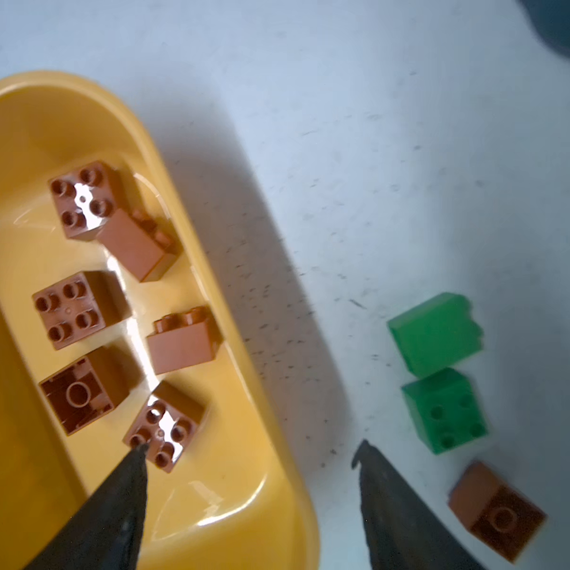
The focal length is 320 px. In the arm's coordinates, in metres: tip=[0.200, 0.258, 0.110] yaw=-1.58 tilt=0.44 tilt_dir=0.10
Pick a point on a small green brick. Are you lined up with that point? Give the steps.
Small green brick: at (441, 402)
Going straight down, the gripper lands at: (255, 410)
Offset right in the picture ≈ 0.098 m
Offset up in the picture ≈ -0.014 m (as if seen from straight overhead; perspective puts the point's pixel above the landing spot)
Picture right, in the arm's axes = (cos(yaw), sin(yaw)) = (cos(-1.58), sin(-1.58)) = (-0.009, -1.000)
Picture up, in the arm's axes = (-sin(yaw), cos(yaw)) = (1.000, -0.009)
Move = offset right · picture right + offset up · picture up = 0.098 · (-0.009, -1.000) + (-0.014) · (1.000, -0.009) = (-0.015, -0.098) m
New position = tip + move = (0.200, 0.258) + (-0.015, -0.098) = (0.185, 0.160) m
Length of the move = √((-0.015)² + (-0.098)²) = 0.099 m
Lined up (within 0.02 m)? 0.099 ≥ 0.02, so no
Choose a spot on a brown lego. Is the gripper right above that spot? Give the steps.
Brown lego: at (495, 513)
Going straight down, the gripper lands at: (255, 410)
Offset right in the picture ≈ 0.129 m
Offset up in the picture ≈ -0.072 m
Picture right, in the arm's axes = (cos(yaw), sin(yaw)) = (cos(-1.58), sin(-1.58)) = (-0.009, -1.000)
Picture up, in the arm's axes = (-sin(yaw), cos(yaw)) = (1.000, -0.009)
Move = offset right · picture right + offset up · picture up = 0.129 · (-0.009, -1.000) + (-0.072) · (1.000, -0.009) = (-0.073, -0.128) m
New position = tip + move = (0.200, 0.258) + (-0.073, -0.128) = (0.127, 0.130) m
Length of the move = √((-0.073)² + (-0.128)²) = 0.147 m
Lined up (within 0.02 m)? 0.147 ≥ 0.02, so no
